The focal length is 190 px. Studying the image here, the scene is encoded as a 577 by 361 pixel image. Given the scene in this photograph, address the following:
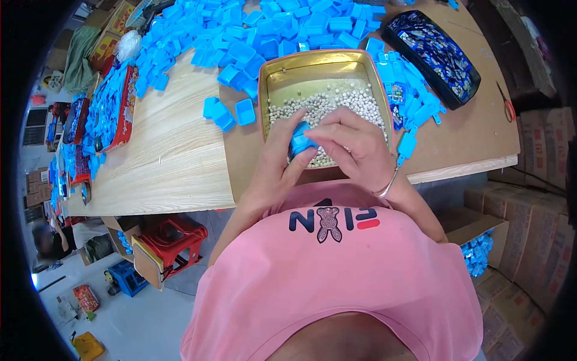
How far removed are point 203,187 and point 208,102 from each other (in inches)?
8.80

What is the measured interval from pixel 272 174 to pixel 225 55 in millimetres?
348

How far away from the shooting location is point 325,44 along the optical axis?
33.5 cm

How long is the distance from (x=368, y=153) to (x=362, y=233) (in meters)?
0.096

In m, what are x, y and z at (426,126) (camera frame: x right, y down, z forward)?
(0.307, -0.135, 0.359)

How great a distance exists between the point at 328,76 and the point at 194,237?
3.991 feet

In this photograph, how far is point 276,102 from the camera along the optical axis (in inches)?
15.12

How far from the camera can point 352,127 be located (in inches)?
7.58

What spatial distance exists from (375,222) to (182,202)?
0.500 metres

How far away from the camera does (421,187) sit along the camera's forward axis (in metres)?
1.089

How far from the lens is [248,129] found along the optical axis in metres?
0.412

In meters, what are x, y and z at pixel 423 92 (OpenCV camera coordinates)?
(0.291, -0.212, 0.325)

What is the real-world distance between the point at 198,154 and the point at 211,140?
56 mm

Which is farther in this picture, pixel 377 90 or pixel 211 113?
pixel 211 113

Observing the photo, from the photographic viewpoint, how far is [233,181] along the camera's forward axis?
42.4 cm

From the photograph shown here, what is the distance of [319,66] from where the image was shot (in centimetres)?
36.8

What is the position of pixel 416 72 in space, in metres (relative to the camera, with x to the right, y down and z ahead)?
(0.276, -0.261, 0.316)

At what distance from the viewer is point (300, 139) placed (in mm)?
243

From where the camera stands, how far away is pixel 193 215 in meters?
1.324

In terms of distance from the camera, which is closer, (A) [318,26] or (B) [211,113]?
(A) [318,26]
